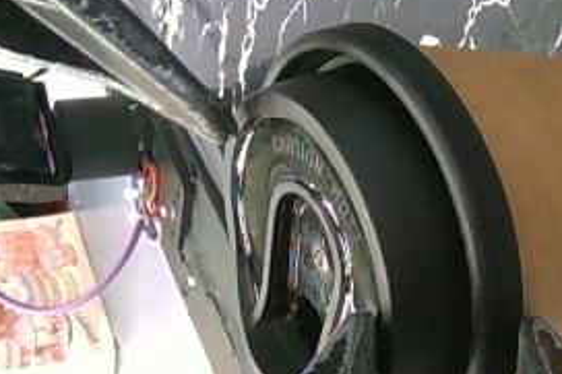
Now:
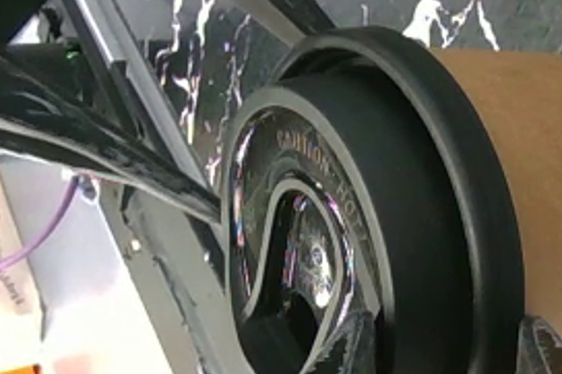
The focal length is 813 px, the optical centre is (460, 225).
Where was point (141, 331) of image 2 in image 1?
[199, 364]
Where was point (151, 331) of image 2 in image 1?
[207, 364]
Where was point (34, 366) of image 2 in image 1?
out of view
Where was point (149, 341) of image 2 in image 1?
out of view
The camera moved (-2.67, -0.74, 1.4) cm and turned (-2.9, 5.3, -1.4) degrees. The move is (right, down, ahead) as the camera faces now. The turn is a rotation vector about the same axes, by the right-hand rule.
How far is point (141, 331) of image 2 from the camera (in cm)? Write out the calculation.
Same point in image 1: (199, 364)
Lens distortion: small
With the camera's turn undone = (199, 364) rotated by (2.9, -5.3, 1.4) degrees = (113, 319)
Parallax in x = 113 − 141 = -28 px
Pixels from centre = 113 − 460 = -347 px
Depth = (focal length × move right − pixels from centre × move ahead) / parallax = (813 × (-2.67) − (-347) × 1.4) / (-28) = (-2170.71 − (-485.8)) / (-28) = -1684.91 / (-28) = 60.2 cm
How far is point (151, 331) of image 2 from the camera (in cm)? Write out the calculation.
Same point in image 1: (207, 364)
Lens distortion: small
With the camera's turn undone = (207, 364) rotated by (2.9, -5.3, 1.4) degrees = (121, 319)
Parallax in x = 121 − 151 = -30 px
Pixels from centre = 121 − 460 = -339 px
Depth = (focal length × move right − pixels from centre × move ahead) / parallax = (813 × (-2.67) − (-339) × 1.4) / (-30) = (-2170.71 − (-474.6)) / (-30) = -1696.11 / (-30) = 56.5 cm
